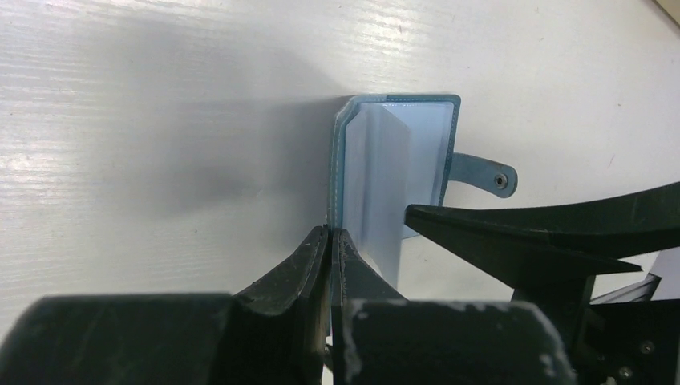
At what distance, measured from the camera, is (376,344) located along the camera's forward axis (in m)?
0.031

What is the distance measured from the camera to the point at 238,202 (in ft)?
0.623

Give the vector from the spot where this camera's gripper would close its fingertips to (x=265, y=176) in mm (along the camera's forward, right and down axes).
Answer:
(42, -39, -27)

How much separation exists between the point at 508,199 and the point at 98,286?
0.308 meters

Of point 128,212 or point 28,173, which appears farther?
point 128,212

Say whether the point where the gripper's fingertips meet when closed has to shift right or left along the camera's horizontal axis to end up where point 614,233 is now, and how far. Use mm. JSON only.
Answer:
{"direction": "right", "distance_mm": 109}

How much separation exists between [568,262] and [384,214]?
0.294ft

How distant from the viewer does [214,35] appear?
154 millimetres

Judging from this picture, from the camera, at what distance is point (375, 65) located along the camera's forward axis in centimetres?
19.8

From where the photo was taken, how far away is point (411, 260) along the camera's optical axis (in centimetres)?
27.8

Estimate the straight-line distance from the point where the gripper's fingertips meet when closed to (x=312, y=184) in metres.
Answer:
0.065

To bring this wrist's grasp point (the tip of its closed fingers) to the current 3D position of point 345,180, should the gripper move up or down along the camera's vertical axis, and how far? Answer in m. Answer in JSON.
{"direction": "up", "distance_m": 0.023}

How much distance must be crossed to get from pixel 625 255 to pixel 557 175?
0.223 m

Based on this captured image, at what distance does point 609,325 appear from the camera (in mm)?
146

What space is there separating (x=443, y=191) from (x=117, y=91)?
20.7 centimetres

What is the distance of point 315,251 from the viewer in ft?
0.371

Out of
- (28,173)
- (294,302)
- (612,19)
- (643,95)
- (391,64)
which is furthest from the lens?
(643,95)

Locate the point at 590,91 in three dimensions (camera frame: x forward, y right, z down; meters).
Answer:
(0.311, 0.222, -0.095)

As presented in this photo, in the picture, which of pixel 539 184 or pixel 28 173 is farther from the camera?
pixel 539 184

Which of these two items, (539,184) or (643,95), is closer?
(539,184)

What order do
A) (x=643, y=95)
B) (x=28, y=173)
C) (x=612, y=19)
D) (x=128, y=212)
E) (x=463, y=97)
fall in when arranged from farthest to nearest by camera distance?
(x=643, y=95) > (x=612, y=19) > (x=463, y=97) > (x=128, y=212) > (x=28, y=173)

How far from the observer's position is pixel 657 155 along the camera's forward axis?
431 millimetres

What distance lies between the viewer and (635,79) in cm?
33.9

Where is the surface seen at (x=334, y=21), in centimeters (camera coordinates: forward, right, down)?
(17.8, -0.5, -9.0)

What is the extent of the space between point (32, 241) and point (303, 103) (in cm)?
13.9

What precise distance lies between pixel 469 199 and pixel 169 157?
0.727 ft

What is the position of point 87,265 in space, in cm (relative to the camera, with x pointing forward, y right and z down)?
(16.5, -12.3, 3.3)
